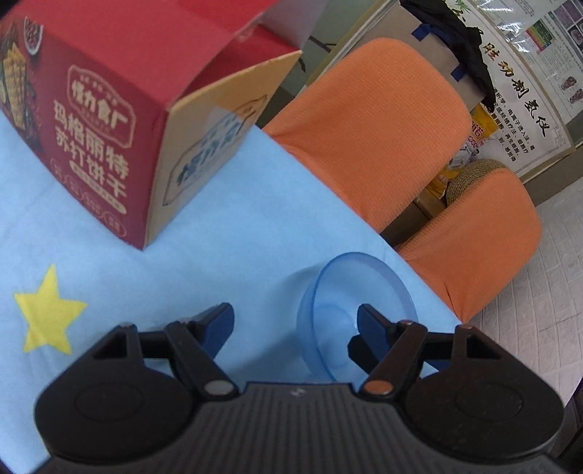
Estimate depth: the translucent blue bowl @ (349,292). Answer in cm.
about 20.9 centimetres
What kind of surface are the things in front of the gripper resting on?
They are on a table with a light blue covering that has a yellow star on it.
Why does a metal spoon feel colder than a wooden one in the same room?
Metal conducts heat away from your hand faster than wood does.
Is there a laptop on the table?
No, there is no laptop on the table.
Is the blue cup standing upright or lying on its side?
Standing upright
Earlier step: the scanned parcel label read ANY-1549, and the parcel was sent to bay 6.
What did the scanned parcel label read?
The scanned parcel label read ANY-1549.
